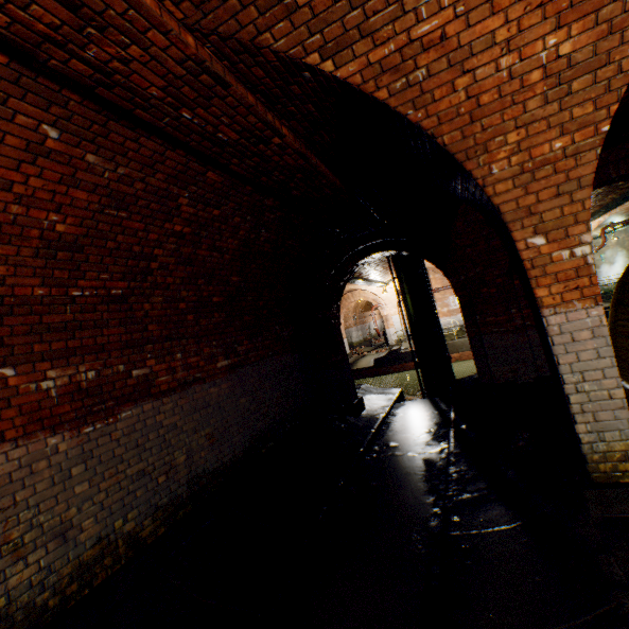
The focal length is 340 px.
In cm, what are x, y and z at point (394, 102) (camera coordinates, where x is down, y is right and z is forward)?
(-175, 66, 281)

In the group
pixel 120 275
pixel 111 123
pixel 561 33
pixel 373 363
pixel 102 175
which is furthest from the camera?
pixel 373 363

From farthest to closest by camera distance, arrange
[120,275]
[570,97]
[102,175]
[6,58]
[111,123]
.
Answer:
[120,275]
[102,175]
[111,123]
[570,97]
[6,58]

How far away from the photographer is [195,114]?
9.75ft

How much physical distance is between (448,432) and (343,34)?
6.83 meters

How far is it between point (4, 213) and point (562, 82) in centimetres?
459

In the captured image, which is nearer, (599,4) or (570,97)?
(599,4)

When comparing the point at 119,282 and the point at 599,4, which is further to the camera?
the point at 119,282

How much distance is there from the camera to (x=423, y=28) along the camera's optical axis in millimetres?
2416

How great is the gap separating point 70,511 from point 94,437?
27.6 inches

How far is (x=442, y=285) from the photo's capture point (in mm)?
21993

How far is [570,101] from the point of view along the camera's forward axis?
2645 millimetres

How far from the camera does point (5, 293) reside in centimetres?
308

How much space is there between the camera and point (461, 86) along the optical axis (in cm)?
269

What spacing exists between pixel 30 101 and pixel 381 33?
8.44 feet

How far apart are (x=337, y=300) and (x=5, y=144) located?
298 inches

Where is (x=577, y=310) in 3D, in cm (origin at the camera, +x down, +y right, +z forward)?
(-3, 236, 303)

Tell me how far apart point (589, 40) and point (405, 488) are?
5407 mm

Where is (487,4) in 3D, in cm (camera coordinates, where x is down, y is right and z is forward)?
(-210, 117, 231)

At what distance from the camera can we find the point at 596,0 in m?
2.26

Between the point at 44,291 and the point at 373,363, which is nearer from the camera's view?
the point at 44,291

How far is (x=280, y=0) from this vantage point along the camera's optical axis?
2.23 metres

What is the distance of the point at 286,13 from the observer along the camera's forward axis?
2304 mm
